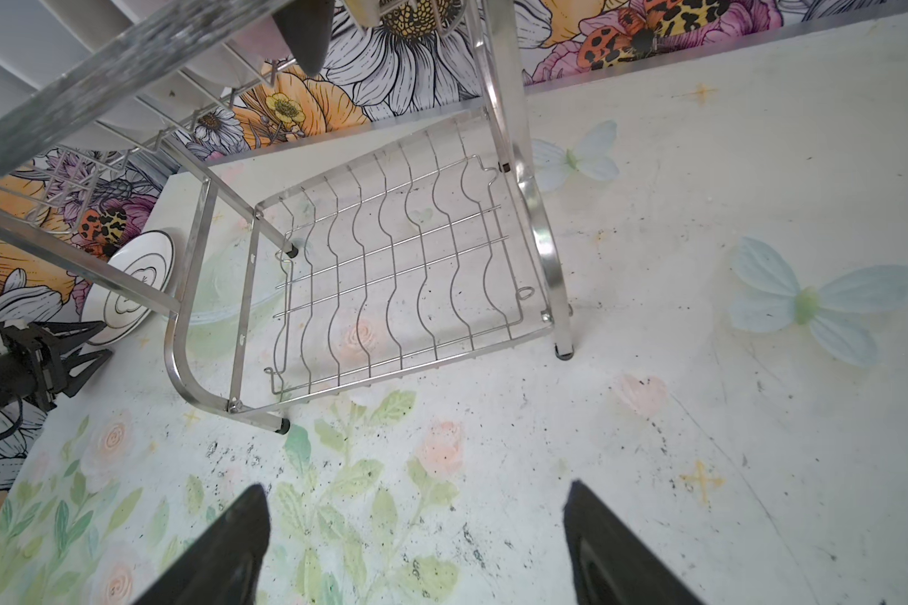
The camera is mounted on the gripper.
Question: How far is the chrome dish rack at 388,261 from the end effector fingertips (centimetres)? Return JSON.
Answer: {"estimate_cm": 36.8}

